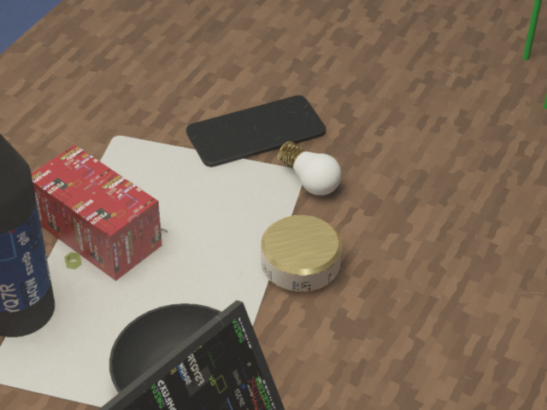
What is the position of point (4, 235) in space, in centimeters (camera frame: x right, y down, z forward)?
(-24.5, 2.8, 106.6)

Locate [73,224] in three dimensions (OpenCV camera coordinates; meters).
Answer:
(-0.209, 0.020, 1.216)

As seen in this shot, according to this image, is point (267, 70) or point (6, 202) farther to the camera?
point (267, 70)

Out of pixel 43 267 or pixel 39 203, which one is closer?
pixel 43 267

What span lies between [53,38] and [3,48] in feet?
3.652

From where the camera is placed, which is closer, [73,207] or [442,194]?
[73,207]

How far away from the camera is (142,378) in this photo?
88.9cm

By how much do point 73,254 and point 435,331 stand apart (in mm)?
387

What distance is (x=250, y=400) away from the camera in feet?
3.163

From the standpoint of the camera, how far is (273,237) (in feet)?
4.006

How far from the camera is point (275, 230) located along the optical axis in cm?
122.9

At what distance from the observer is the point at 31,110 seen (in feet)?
4.640

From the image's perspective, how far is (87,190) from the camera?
1.217m

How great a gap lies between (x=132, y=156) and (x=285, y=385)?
36.7 cm

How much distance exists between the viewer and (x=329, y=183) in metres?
1.287

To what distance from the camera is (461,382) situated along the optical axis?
1139 millimetres

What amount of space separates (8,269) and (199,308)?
7.49 inches
